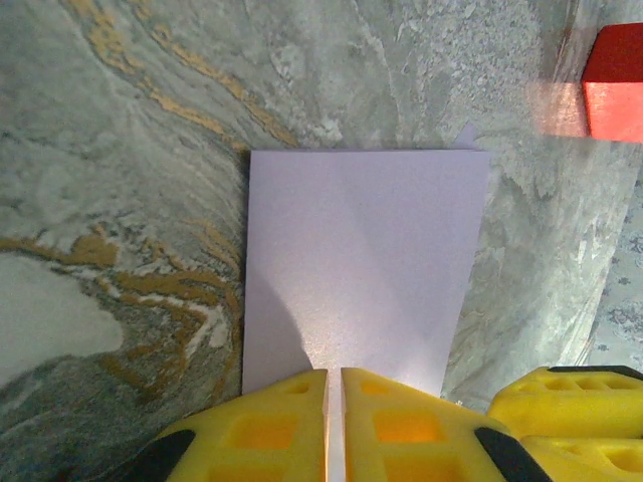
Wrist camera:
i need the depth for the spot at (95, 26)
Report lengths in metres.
0.044m
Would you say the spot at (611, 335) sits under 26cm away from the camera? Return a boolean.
false
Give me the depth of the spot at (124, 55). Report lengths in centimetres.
4.7cm
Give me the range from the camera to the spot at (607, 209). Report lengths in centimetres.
36.0cm
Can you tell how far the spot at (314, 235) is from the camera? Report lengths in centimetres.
7.9cm
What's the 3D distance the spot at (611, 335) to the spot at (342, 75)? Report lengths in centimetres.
71.2cm
